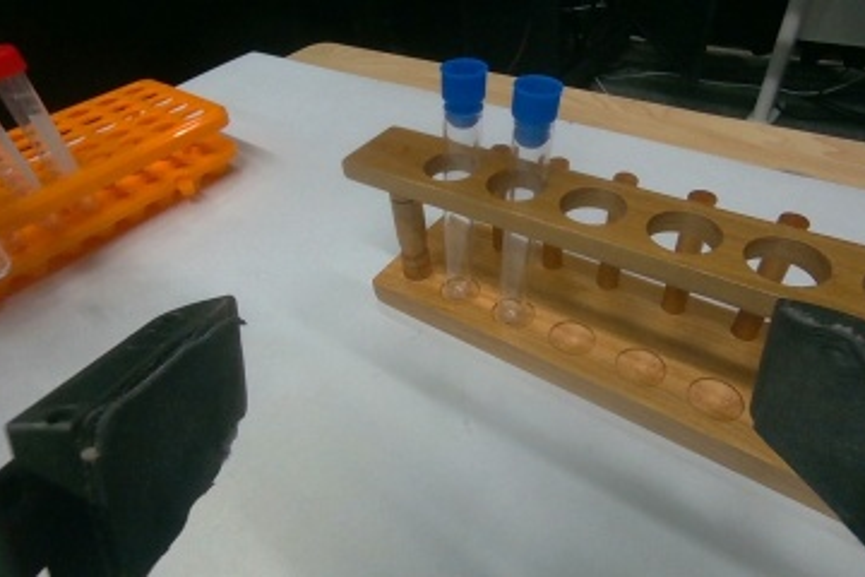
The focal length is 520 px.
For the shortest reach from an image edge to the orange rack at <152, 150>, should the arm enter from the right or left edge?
left
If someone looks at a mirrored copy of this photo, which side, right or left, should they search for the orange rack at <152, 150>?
right
